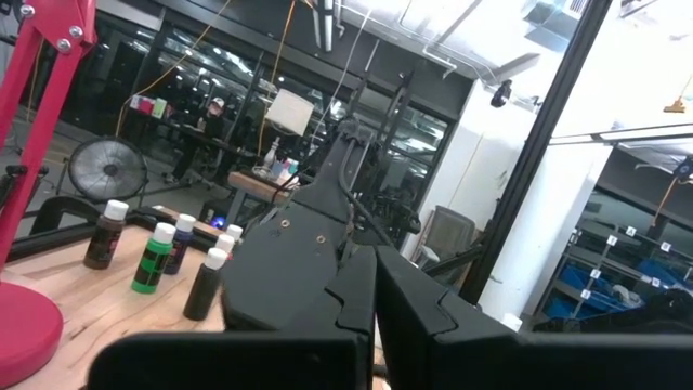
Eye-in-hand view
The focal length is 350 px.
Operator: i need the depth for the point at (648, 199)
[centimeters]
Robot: 434.0 centimeters.
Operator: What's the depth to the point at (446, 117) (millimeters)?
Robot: 4776 millimeters.
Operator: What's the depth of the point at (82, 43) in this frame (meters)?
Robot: 0.285 meters.
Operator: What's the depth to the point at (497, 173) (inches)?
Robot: 184.2 inches.
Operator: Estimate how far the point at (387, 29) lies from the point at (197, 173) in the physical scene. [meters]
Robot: 3.060 meters.
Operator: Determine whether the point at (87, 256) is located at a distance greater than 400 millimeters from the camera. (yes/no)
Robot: Yes.
